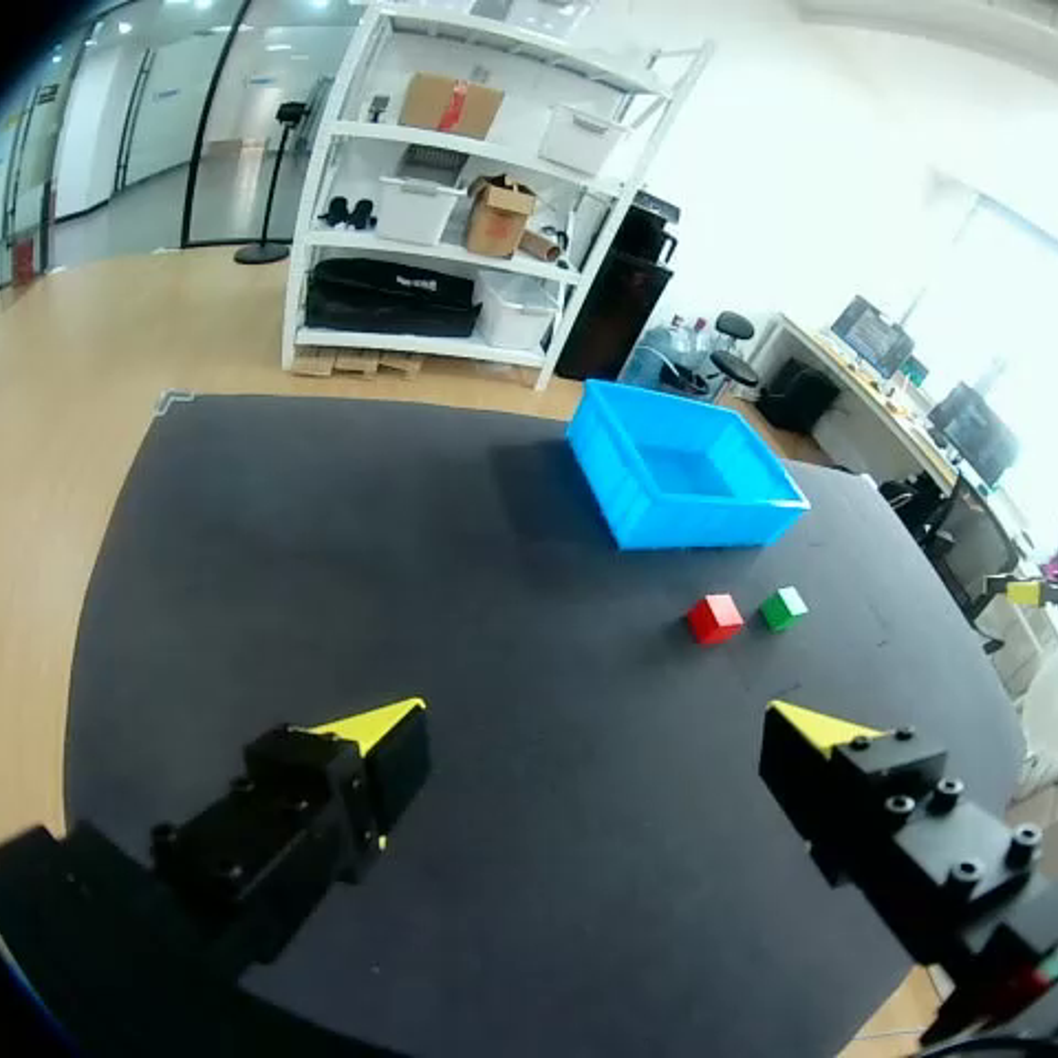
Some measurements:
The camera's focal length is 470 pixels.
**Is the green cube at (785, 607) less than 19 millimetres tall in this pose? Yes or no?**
no

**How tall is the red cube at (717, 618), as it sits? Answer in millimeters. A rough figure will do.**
28

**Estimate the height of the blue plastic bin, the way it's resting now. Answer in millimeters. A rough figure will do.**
72

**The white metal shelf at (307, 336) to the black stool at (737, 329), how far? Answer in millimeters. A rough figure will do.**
2119

